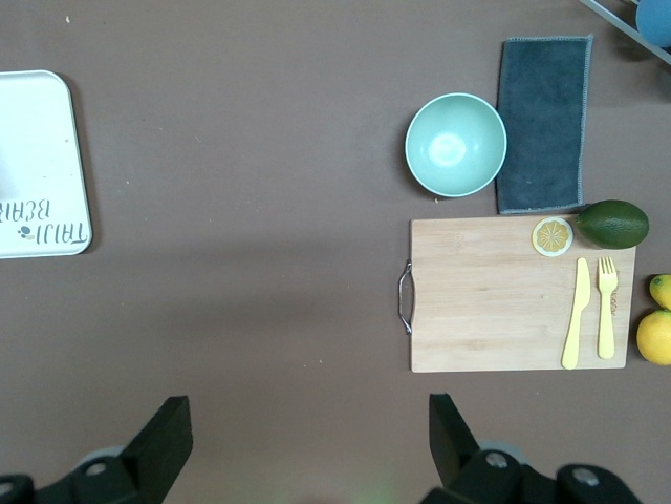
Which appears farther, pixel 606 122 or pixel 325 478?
pixel 325 478

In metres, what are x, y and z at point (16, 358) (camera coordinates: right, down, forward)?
(-0.524, 0.171, 0.655)

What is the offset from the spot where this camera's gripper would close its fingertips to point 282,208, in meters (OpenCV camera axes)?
(-0.071, -0.127, 0.441)

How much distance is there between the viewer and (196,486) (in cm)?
68.6

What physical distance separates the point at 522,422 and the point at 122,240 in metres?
0.693

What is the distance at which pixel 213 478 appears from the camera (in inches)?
26.86

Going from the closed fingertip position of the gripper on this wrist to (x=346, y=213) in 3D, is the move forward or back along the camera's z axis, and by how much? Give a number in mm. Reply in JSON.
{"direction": "forward", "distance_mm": 440}

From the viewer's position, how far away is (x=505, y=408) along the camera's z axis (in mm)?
644

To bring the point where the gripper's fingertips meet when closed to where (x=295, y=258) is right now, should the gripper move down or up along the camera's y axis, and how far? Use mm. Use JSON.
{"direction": "up", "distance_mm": 52}

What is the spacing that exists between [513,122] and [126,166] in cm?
56.8

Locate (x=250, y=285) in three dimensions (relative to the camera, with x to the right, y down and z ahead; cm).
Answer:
(-13.5, 4.8, 62.5)

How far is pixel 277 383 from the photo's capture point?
650 millimetres

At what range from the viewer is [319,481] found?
677 millimetres

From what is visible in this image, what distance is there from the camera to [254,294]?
2.058ft

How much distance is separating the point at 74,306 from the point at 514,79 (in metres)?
0.743

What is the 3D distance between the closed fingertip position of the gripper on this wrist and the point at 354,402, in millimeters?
521

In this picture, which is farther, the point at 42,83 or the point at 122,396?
the point at 122,396

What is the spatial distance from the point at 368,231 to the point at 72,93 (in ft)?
1.566

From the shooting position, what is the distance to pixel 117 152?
1.963 ft

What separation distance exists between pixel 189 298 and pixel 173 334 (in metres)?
0.065

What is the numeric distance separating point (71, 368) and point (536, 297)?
74.3 centimetres

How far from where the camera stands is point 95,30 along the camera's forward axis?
57.2cm

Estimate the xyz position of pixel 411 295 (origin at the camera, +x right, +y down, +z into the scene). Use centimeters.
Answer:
(11.2, 6.4, 61.7)

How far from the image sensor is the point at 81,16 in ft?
1.867

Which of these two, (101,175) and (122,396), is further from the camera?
(122,396)

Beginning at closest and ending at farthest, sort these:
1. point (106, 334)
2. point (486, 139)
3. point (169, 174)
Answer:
1. point (486, 139)
2. point (169, 174)
3. point (106, 334)

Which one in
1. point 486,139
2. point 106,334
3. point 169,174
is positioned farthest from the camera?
point 106,334
